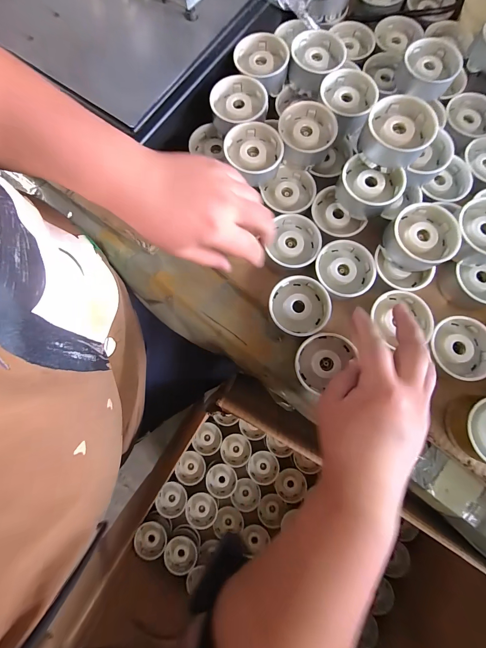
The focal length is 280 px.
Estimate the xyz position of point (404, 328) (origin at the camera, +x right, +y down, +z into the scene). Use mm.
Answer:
(141, 2, 254)

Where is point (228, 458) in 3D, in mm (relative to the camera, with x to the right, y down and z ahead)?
(-35, 297, 659)

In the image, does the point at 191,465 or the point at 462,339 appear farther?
the point at 191,465

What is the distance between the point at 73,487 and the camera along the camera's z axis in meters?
0.192

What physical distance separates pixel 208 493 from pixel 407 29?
0.883 m

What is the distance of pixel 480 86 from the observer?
36.8 cm

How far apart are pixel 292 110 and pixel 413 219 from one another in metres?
0.188

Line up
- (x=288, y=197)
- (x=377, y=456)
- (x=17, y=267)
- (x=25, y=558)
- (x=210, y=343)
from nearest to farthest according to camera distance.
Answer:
(x=25, y=558) < (x=17, y=267) < (x=377, y=456) < (x=288, y=197) < (x=210, y=343)

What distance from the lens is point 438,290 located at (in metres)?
0.351

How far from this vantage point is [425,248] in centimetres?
30.0

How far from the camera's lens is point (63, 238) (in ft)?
0.876

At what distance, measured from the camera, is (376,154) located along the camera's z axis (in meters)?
0.293

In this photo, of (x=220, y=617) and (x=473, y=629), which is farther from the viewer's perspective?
(x=473, y=629)

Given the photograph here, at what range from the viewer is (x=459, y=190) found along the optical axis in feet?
1.138

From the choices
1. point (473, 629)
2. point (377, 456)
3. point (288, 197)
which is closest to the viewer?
point (377, 456)

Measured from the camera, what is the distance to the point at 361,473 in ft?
0.721

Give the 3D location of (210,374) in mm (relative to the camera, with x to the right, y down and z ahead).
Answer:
(-50, 72, 424)

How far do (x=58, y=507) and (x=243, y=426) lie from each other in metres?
0.513

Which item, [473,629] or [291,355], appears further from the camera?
[473,629]

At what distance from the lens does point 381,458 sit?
216 mm

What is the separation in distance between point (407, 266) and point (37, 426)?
0.363 m

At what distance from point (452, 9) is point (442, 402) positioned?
0.528 meters

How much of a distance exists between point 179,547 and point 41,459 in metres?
0.594
